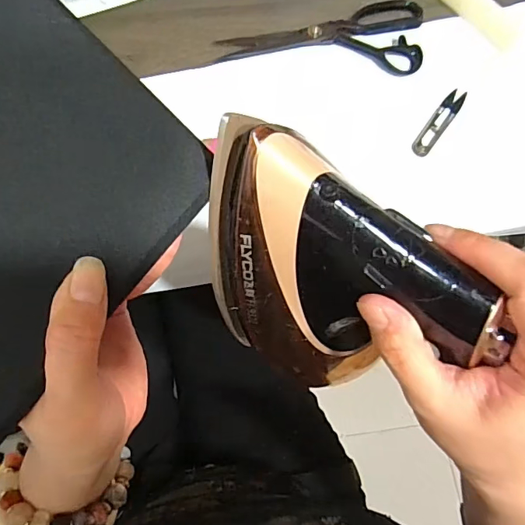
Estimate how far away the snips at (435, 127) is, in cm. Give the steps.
Endpoints: (465, 91), (417, 156)
True size ≈ 9.1 cm
Apparent size = √((465 − 417)² + (156 − 91)²) = 81 px
Focal length ≈ 460 px
Depth = focal length × true size / apparent size = 460 × 9.1 / 81 = 51.7 cm
